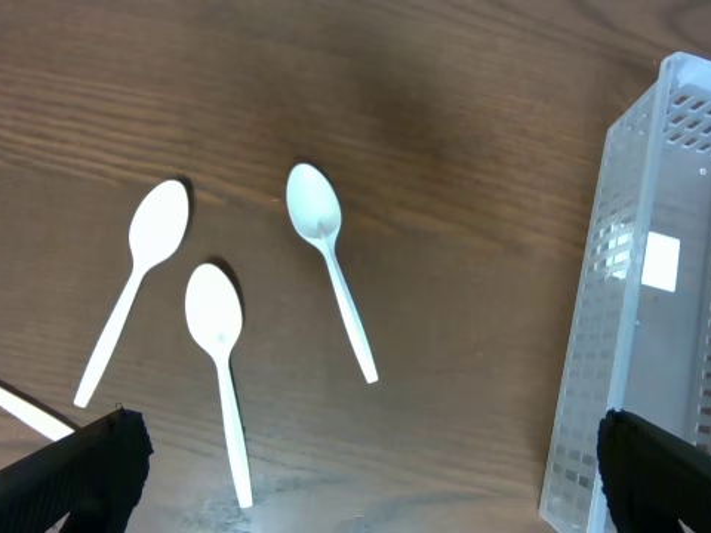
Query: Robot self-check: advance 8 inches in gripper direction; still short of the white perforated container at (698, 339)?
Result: yes
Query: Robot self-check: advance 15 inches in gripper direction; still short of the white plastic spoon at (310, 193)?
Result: no
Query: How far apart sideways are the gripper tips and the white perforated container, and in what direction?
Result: right 10.4 inches
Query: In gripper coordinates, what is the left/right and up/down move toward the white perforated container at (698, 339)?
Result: right 10.4 inches, down 5.8 inches
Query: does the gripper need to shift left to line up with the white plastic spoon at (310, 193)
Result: yes
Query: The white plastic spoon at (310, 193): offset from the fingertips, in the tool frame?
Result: left 1.7 inches, down 1.4 inches, forward 11.0 inches
